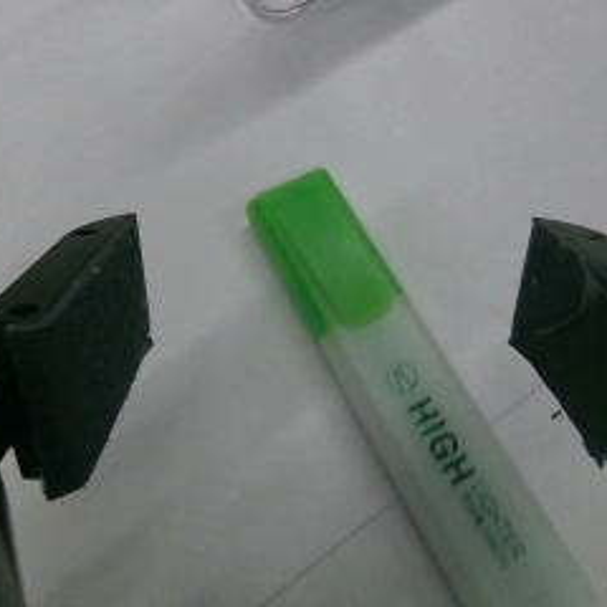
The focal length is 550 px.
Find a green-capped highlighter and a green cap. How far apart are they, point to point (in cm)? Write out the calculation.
Green-capped highlighter: at (507, 562), depth ≈ 10.9 cm
Green cap: at (335, 271), depth ≈ 12.9 cm
Difference across the image ≈ 6.8 cm
Depth difference = 12.9 − 10.9 = 2.0 cm
Total distance = √(difference across the image² + depth difference²) = √(6.8² + 2.0²) = 7.1 cm
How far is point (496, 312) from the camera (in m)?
0.143
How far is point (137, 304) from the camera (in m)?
0.103
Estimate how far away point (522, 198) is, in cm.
15.3
